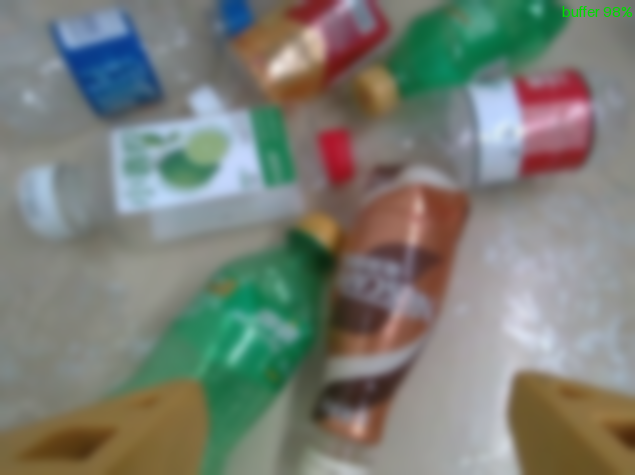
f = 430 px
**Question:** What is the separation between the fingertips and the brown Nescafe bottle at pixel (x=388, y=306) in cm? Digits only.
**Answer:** 10.5

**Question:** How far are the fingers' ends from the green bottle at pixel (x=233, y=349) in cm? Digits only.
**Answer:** 10.4

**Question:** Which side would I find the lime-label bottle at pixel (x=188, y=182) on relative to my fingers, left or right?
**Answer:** left

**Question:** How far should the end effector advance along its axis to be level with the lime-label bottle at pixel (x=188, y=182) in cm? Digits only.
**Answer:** 14.9

